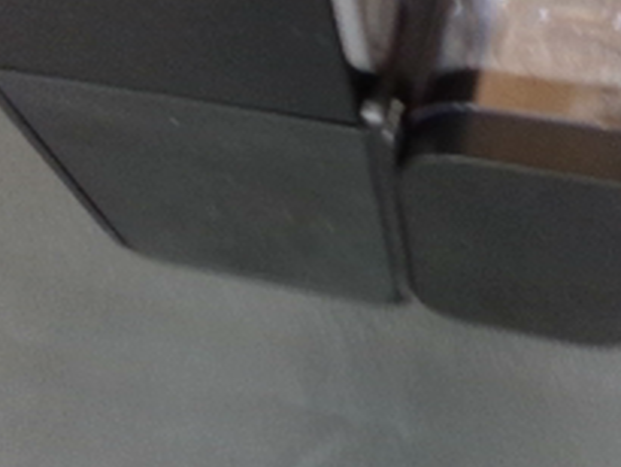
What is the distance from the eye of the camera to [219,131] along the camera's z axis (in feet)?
0.843

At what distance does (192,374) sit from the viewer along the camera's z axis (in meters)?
0.446

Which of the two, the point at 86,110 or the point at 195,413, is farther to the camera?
the point at 195,413

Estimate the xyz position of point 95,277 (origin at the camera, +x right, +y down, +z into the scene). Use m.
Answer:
(-0.111, 0.023, 0.483)

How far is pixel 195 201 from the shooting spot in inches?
12.03

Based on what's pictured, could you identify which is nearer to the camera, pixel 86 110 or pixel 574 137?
pixel 574 137

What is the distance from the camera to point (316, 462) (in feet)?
1.354

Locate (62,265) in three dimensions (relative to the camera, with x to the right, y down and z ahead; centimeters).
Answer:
(-12.9, 1.7, 48.8)

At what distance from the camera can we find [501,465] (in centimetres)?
40.1

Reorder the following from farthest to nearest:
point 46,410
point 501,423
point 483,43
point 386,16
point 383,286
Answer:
point 46,410 > point 501,423 > point 383,286 > point 483,43 > point 386,16

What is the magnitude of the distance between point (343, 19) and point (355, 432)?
0.258 metres

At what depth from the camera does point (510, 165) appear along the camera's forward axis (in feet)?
0.762

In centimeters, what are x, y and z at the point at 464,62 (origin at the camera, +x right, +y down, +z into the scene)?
(4.2, -4.7, 25.3)

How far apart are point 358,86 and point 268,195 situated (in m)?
0.072

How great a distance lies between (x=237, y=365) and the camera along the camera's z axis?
0.442 metres

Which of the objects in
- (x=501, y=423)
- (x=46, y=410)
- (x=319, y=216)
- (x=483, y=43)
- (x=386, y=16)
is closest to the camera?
(x=386, y=16)

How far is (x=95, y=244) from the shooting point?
1.615ft

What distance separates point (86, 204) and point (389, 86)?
14.5 centimetres

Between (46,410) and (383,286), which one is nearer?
(383,286)

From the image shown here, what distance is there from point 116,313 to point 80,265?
36 millimetres

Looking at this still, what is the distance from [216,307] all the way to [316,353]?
0.059 metres

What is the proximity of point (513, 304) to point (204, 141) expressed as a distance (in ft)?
0.386

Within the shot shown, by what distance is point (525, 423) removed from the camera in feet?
1.339
